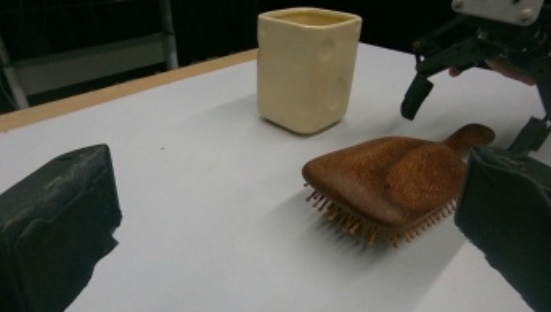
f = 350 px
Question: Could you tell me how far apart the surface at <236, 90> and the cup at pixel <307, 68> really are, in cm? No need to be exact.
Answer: 17 centimetres.

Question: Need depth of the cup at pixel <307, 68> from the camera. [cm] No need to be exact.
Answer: 32 centimetres.

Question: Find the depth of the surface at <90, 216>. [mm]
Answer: 78 millimetres.

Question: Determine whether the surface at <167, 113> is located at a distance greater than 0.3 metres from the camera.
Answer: Yes.

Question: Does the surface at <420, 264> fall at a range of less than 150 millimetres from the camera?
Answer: No.

